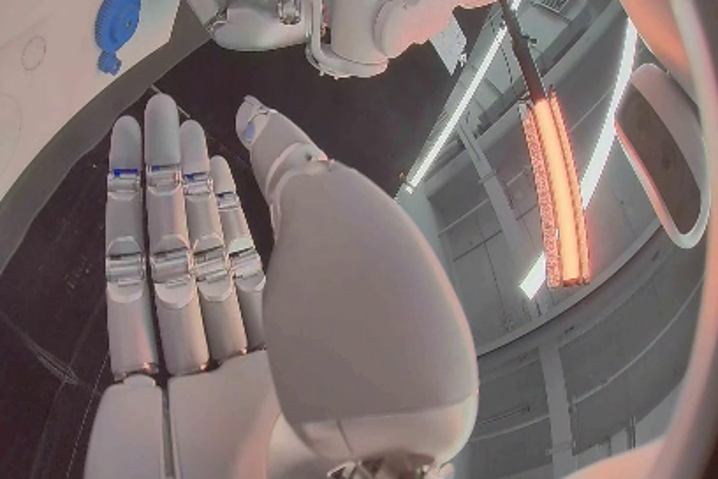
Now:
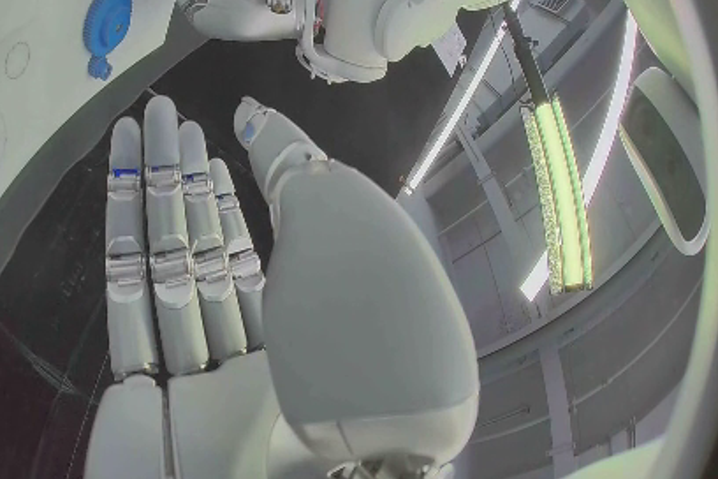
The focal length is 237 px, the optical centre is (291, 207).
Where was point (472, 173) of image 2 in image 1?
[473, 172]
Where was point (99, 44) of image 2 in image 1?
[109, 40]
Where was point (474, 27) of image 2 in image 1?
[473, 26]
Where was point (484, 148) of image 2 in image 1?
[486, 147]
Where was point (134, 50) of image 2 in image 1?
[142, 46]
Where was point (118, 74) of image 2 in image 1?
[127, 69]
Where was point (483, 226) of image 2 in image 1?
[483, 224]
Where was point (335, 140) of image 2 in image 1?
[336, 137]
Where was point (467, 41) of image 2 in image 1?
[467, 39]
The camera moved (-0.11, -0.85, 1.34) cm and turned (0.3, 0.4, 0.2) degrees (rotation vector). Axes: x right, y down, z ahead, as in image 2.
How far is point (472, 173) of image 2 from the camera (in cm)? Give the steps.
Match in image 1: (473, 172)
Lens distortion: too large to triangulate
Depth by eye ≈ 238.0 cm
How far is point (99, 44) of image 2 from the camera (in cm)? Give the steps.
Match in image 1: (109, 40)
Lens distortion: too large to triangulate
Depth by eye ≈ 16.4 cm
